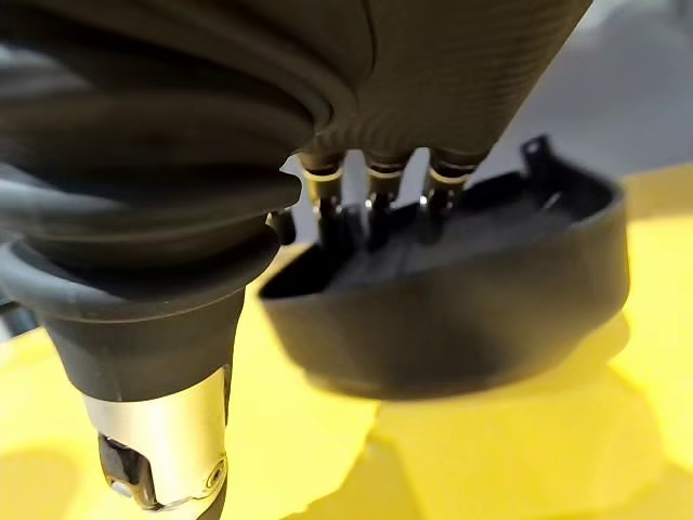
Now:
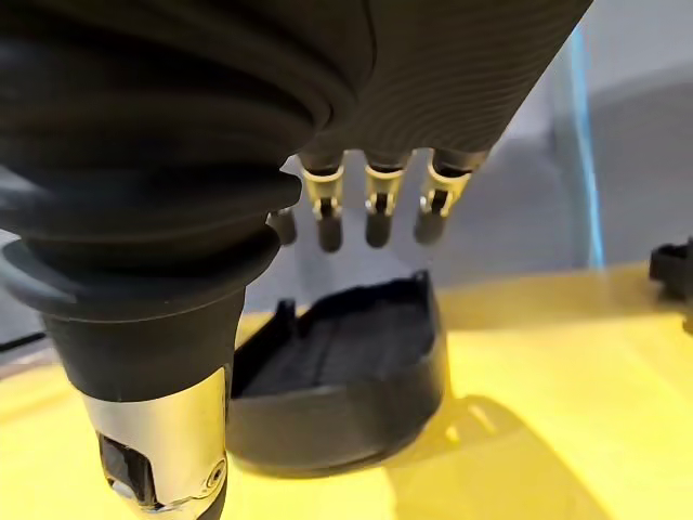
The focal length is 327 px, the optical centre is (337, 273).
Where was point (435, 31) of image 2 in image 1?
on the gripper
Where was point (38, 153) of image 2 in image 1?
on the gripper
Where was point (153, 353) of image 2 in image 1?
on the gripper
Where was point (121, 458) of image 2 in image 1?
on the gripper
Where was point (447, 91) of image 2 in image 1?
on the gripper
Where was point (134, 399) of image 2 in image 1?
on the gripper
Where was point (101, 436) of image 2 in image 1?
on the gripper
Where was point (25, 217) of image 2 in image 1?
on the gripper
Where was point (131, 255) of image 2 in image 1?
on the gripper
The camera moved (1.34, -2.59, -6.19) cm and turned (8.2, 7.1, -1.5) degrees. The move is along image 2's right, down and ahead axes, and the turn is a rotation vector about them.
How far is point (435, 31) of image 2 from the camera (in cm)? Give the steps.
Match in image 1: it moves with the camera, so can't triangulate
Depth ≈ 5.9 cm
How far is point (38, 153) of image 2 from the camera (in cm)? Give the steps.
Match in image 1: it moves with the camera, so can't triangulate
Depth ≈ 4.2 cm
